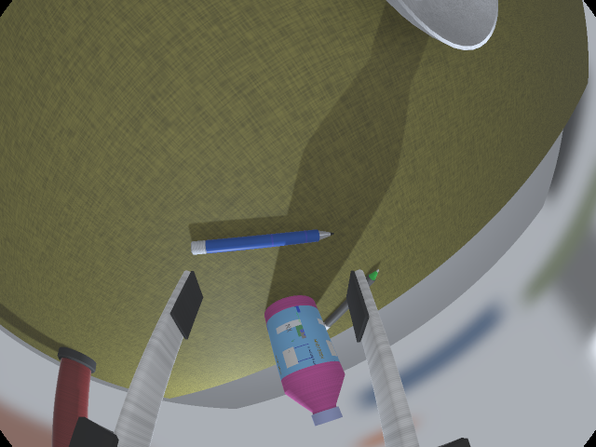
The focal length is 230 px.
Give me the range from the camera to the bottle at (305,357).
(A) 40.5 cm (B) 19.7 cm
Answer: B
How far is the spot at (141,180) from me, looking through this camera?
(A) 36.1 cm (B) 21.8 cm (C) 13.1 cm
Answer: C
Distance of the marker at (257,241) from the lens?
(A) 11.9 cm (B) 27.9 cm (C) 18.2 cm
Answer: C
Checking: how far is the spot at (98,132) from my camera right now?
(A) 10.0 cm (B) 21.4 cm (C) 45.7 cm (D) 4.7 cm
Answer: A
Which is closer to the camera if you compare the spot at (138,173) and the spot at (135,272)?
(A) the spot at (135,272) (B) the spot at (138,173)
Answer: B
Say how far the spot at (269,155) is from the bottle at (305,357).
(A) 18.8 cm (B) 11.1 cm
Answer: A
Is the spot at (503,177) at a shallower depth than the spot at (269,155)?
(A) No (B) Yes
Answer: A
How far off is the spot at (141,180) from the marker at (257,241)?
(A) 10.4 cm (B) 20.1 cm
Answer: A
